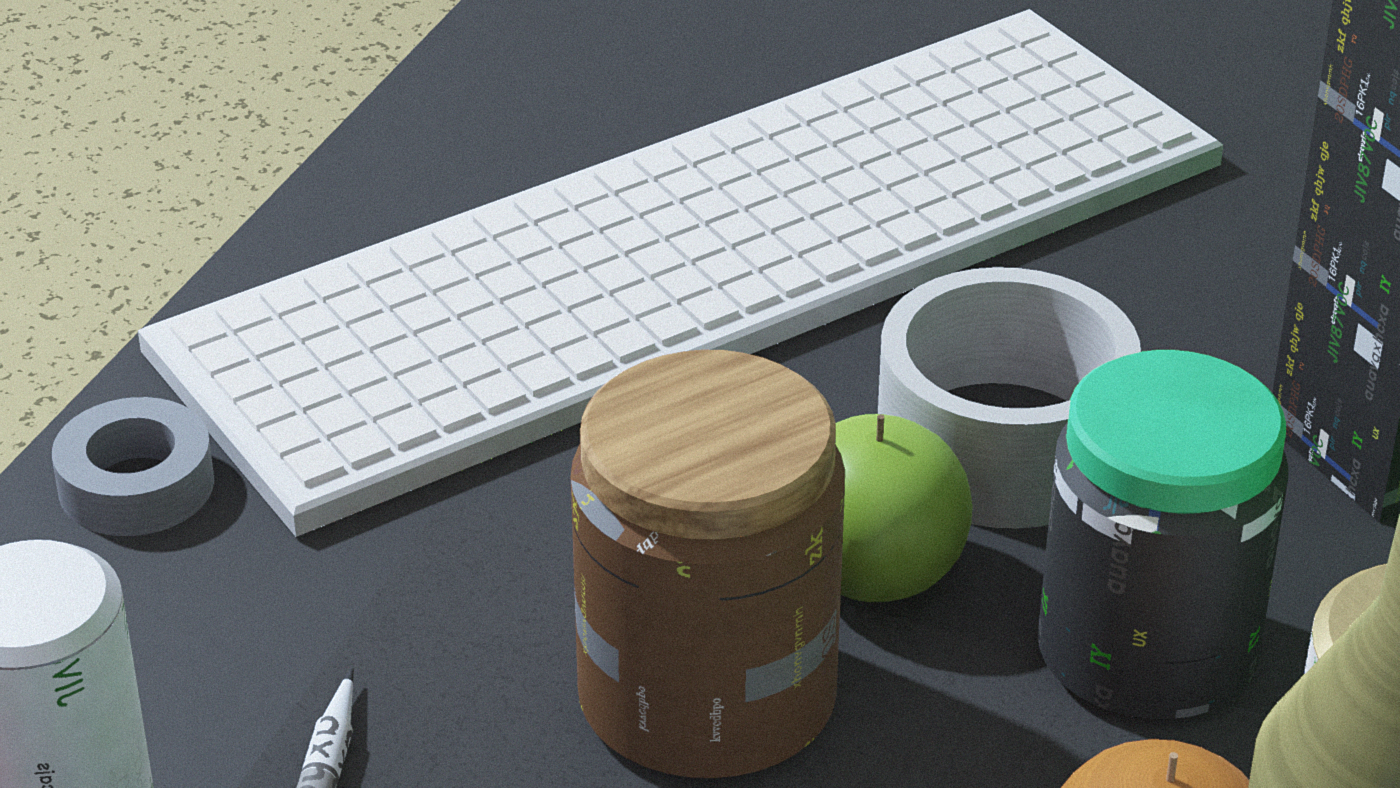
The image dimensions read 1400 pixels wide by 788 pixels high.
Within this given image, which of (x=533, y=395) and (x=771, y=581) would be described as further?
(x=533, y=395)

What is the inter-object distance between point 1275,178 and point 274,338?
0.424 meters

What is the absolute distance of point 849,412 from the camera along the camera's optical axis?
1116 millimetres

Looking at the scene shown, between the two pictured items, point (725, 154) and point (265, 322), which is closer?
point (265, 322)

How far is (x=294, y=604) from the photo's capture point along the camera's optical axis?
1031 mm

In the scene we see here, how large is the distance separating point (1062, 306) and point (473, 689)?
0.268 meters

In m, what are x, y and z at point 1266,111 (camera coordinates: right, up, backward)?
(0.245, 0.122, -1.280)

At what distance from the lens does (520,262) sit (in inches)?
45.94

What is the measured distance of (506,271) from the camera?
115.7cm

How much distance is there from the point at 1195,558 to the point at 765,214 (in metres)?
0.311

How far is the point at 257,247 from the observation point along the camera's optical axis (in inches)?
47.21

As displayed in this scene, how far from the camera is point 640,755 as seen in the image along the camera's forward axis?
3.146 feet

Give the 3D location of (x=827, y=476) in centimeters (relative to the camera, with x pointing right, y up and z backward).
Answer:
(3.9, -2.5, -91.5)

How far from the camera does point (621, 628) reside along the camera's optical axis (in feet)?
3.049

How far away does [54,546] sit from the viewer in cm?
85.1

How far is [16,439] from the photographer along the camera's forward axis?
234.6 cm

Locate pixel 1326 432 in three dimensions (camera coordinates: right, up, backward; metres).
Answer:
(0.228, -0.014, -1.077)

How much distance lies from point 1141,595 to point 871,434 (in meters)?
0.115

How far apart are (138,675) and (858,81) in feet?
1.433

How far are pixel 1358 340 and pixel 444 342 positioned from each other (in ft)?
1.109

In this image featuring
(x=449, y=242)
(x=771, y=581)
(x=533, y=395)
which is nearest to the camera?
(x=771, y=581)

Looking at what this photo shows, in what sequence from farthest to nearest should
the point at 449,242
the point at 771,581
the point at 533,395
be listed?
the point at 449,242
the point at 533,395
the point at 771,581

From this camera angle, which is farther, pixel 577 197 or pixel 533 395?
pixel 577 197
